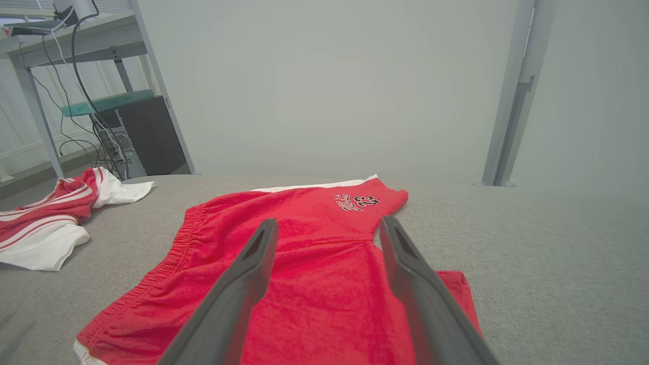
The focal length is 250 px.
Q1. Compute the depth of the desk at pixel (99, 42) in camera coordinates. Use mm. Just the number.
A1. 891

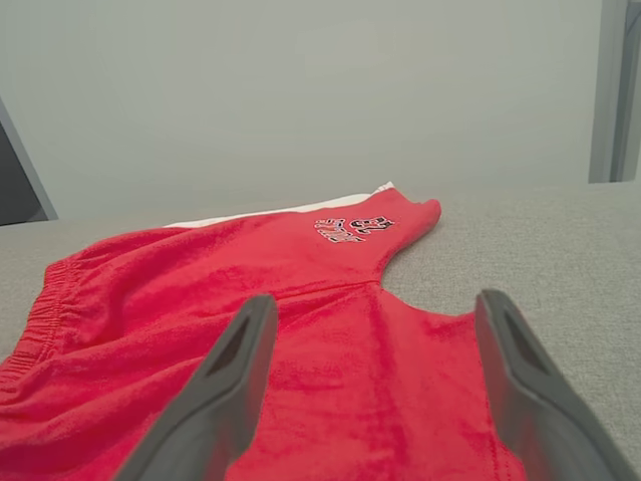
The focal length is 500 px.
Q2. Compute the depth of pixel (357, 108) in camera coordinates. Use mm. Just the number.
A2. 746

